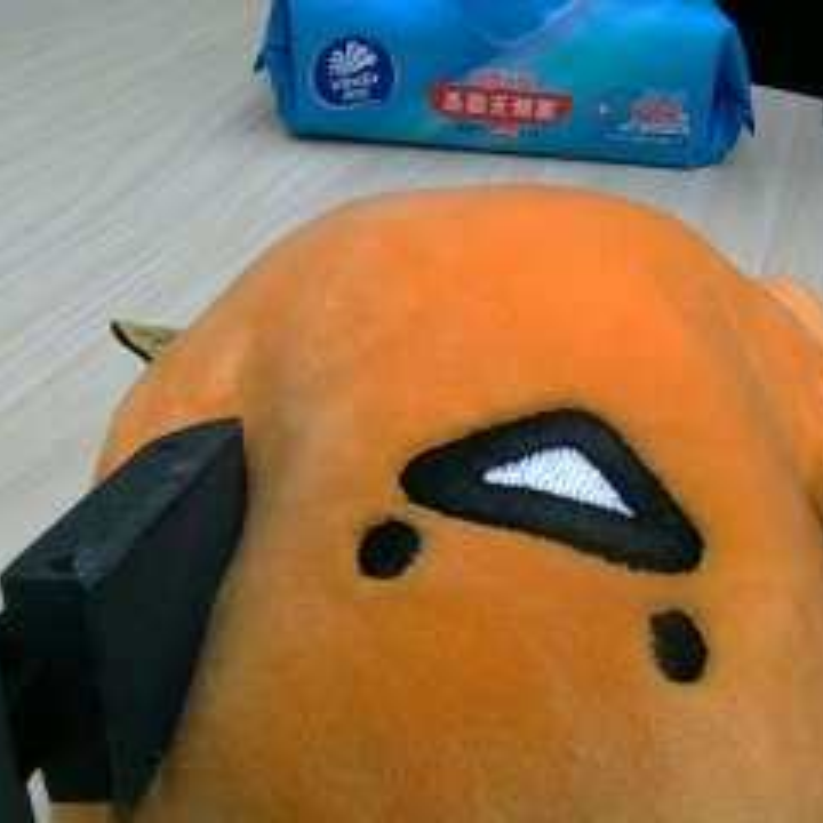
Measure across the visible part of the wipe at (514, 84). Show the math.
Actual size ~ 20.1 cm
Opposite edges: (272, 84), (749, 84)
Size in pixels = 749 - 272 = 477 px
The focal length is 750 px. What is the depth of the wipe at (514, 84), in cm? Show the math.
Depth = focal length * actual size / size in pixels = 750 * 20.1 / 477 = 31.6 cm
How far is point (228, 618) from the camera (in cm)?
7.8
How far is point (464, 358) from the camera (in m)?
0.084
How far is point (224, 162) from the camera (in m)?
0.310
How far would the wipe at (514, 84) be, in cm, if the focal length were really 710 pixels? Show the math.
Depth = focal length * actual size / size in pixels = 710 * 20.1 / 477 = 29.9 cm
